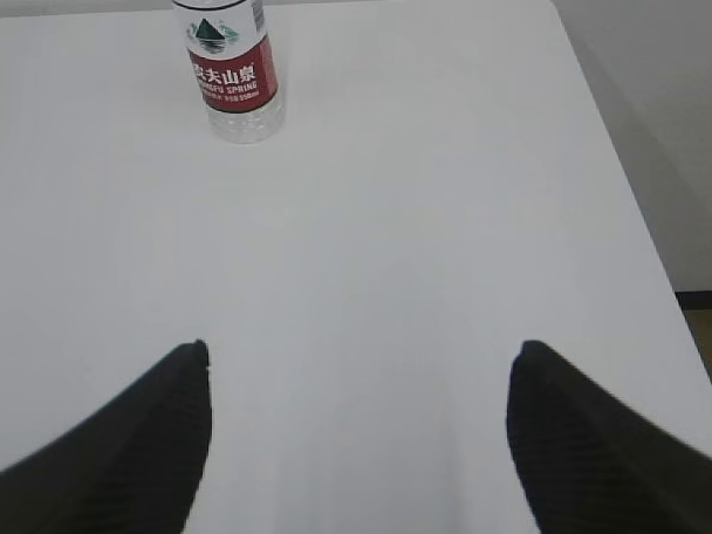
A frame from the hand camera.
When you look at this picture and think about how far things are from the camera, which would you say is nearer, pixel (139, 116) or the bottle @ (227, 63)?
The bottle @ (227, 63).
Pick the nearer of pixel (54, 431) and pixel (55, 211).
Pixel (54, 431).
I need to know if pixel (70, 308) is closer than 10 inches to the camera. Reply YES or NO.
NO.
